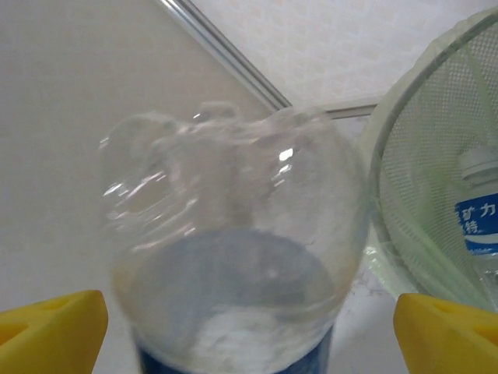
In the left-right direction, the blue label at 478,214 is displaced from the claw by 0.186 meters to the right.
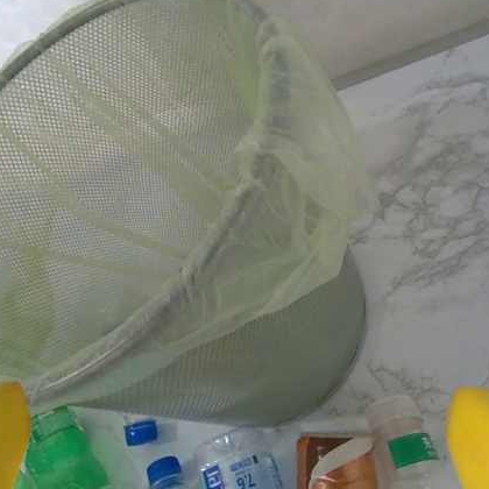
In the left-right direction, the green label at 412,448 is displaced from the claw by 0.123 meters to the right.
